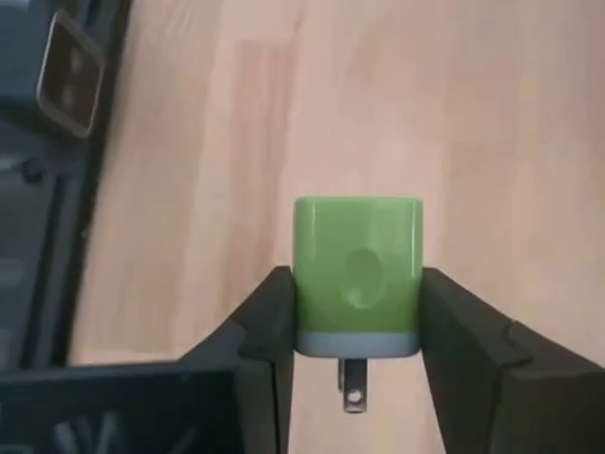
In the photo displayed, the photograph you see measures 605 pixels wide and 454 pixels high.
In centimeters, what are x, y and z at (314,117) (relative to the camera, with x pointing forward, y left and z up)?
(23.0, -0.7, 6.2)

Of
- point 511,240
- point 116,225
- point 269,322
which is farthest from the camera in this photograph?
point 511,240

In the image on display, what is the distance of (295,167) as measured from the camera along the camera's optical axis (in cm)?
22.6

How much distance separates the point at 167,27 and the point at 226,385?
0.239m

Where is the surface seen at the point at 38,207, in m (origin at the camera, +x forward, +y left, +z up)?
(0.209, 0.134, 0.010)

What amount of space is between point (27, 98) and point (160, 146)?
6.7cm

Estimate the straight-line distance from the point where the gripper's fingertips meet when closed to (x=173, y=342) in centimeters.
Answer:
13.6

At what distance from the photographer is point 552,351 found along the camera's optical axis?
64 mm

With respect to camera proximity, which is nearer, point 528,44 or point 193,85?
point 193,85

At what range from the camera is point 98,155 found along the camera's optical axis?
21.7 cm

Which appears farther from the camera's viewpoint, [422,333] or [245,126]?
[245,126]

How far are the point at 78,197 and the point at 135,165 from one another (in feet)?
0.105

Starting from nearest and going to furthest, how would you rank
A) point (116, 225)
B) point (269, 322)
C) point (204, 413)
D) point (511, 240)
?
point (204, 413) < point (269, 322) < point (116, 225) < point (511, 240)

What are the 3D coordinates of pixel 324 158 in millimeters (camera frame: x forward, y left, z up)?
(228, -13, 39)

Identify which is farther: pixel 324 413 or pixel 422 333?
pixel 324 413

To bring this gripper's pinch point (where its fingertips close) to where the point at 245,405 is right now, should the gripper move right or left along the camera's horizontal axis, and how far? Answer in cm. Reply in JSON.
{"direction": "left", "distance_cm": 2.0}

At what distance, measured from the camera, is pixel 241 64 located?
22.9 centimetres

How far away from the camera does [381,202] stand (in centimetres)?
9.5

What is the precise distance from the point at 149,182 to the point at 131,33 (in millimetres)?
85

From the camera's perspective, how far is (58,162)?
0.687ft

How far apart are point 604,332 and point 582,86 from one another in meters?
0.153

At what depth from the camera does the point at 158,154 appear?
220mm

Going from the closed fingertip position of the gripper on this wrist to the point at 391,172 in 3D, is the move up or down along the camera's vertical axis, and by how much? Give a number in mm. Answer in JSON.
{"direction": "up", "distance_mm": 49}

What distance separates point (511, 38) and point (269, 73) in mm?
154

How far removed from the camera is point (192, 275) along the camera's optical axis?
0.705 feet

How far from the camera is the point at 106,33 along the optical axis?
216 millimetres

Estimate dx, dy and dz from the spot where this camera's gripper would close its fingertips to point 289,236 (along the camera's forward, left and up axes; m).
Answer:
(0.113, 0.021, 0.013)
